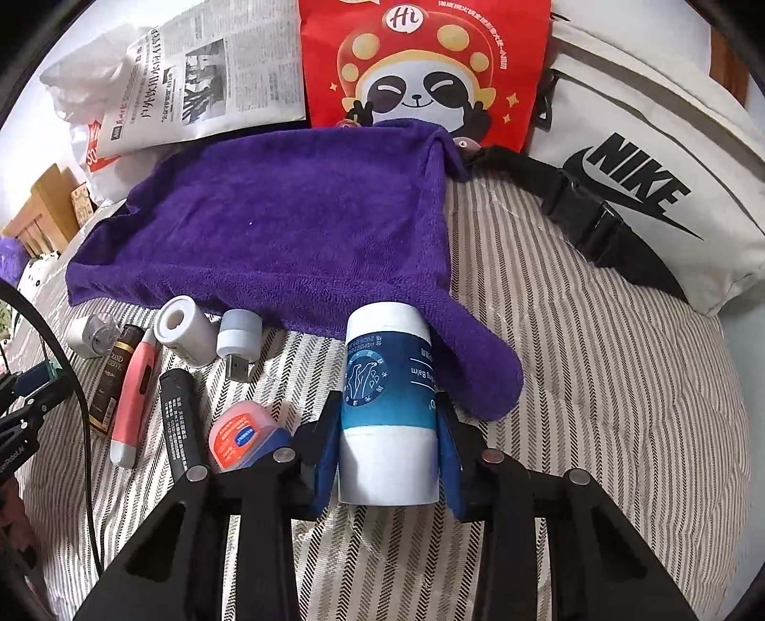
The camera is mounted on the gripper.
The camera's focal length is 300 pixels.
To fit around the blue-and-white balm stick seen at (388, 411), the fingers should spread 33 mm.
